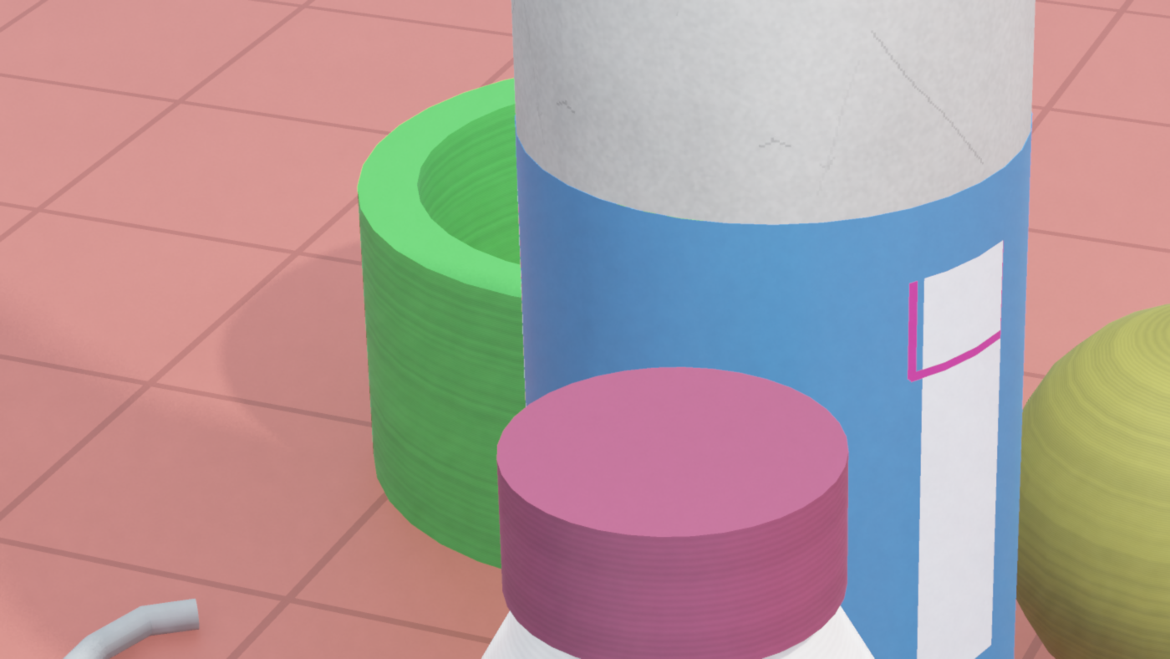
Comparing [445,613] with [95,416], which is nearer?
[445,613]

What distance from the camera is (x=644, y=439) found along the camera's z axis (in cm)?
30.4

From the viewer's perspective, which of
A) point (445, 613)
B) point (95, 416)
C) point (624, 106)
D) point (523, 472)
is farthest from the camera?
point (95, 416)

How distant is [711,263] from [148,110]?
1.115ft

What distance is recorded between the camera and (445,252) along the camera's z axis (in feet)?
1.763

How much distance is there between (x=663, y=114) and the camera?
38.3 cm

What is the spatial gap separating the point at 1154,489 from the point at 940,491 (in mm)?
73

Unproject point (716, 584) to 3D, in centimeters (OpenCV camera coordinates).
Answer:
(1.1, 2.1, 29.1)

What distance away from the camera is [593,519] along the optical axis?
0.957ft

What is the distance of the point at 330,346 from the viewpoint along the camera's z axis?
0.616 meters

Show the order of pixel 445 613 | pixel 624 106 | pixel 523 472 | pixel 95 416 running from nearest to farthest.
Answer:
pixel 523 472, pixel 624 106, pixel 445 613, pixel 95 416

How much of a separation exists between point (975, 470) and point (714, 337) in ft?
0.128

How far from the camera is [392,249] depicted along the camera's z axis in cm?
54.0

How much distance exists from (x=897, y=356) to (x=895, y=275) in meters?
0.010

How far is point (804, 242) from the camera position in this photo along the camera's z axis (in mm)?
387

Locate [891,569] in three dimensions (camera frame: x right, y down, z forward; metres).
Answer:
(0.035, 0.028, 0.408)

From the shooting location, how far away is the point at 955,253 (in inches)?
15.56

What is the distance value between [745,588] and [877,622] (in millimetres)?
121

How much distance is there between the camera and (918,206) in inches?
15.32

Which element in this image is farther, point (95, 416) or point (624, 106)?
point (95, 416)

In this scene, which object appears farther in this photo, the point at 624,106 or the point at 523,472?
the point at 624,106

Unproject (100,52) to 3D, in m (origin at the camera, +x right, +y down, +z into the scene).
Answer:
(-0.101, -0.058, 0.740)

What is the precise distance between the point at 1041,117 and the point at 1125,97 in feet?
0.065
